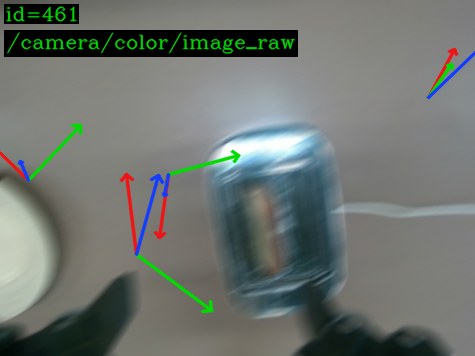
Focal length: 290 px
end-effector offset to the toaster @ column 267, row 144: Right by 4.7 cm; up by 7.9 cm; forward by 19.8 cm.
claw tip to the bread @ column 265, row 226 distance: 15.9 cm.
